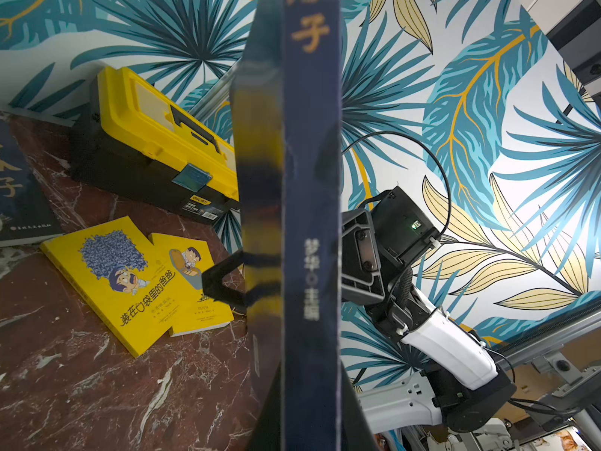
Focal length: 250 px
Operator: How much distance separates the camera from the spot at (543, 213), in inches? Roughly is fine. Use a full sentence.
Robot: The camera sees the spot at (543, 213) at a depth of 23in.
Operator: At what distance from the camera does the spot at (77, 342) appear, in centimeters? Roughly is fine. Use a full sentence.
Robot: From where the picture was taken, the spot at (77, 342) is about 36cm away.
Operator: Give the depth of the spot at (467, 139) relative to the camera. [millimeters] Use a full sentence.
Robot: The spot at (467, 139) has a depth from the camera of 614mm.
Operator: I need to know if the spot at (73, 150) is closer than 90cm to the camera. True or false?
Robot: true
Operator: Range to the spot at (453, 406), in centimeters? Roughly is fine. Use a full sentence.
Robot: The spot at (453, 406) is at a depth of 39cm.
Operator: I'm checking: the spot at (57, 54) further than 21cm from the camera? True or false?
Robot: true
